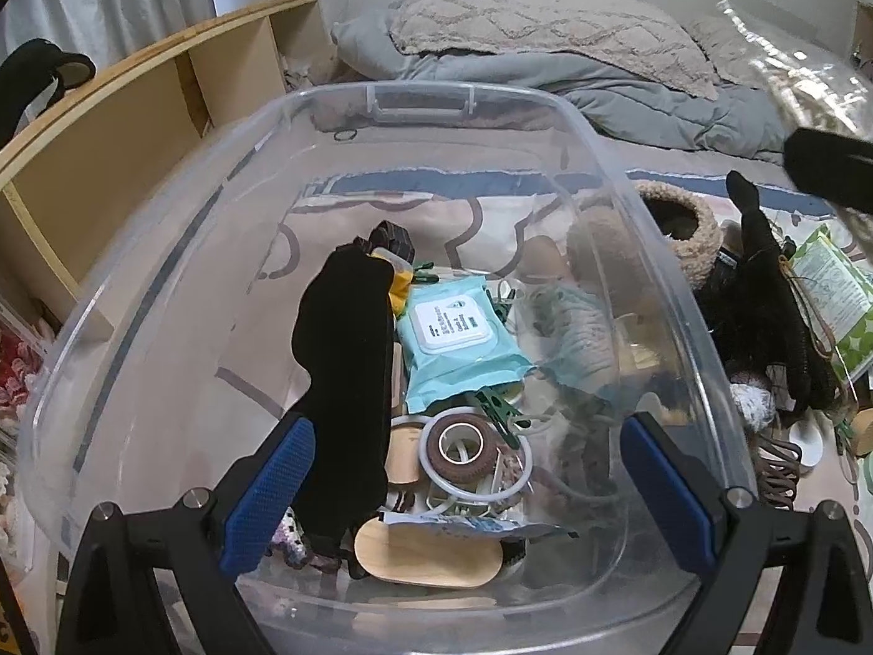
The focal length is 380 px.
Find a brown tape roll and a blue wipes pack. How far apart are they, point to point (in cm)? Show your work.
Brown tape roll: at (469, 429), depth ≈ 24.8 cm
Blue wipes pack: at (455, 345), depth ≈ 31.1 cm
Offset across the image ≈ 5.2 cm
Depth offset = 31.1 - 24.8 = 6.3 cm
Total distance = √(offset across the image² + depth offset²) = √(5.2² + 6.3²) = 8.2 cm
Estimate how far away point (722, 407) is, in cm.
10.2
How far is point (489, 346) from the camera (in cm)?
31.0
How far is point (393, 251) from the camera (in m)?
0.354
